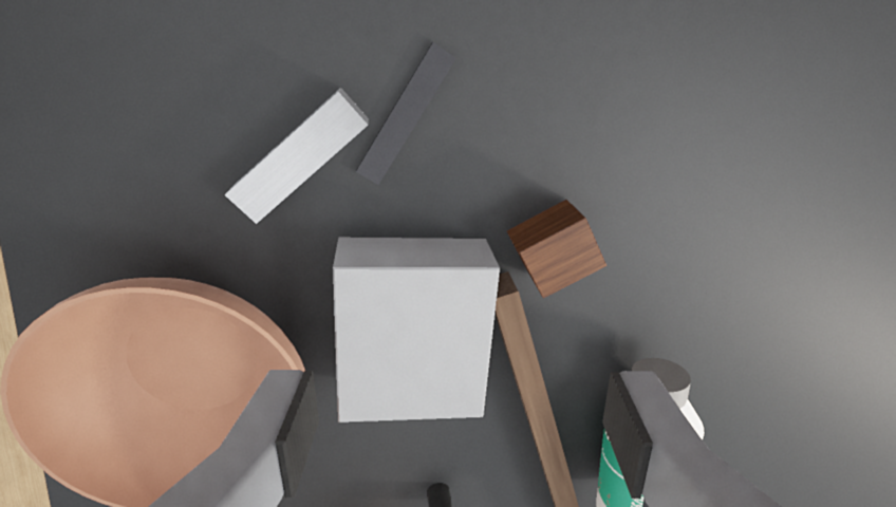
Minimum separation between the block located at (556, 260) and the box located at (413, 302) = 1.1 cm
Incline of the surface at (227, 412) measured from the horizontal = 31 deg
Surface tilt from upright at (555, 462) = 90 deg
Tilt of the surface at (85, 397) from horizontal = 44 deg
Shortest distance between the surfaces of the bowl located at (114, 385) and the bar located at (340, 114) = 3.3 cm
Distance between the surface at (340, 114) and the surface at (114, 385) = 18.4 cm
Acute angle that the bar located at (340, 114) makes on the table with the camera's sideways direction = 39 deg
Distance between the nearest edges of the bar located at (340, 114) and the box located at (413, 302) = 3.3 cm
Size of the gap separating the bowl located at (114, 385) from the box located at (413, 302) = 1.3 cm
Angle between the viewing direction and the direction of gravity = 25 deg
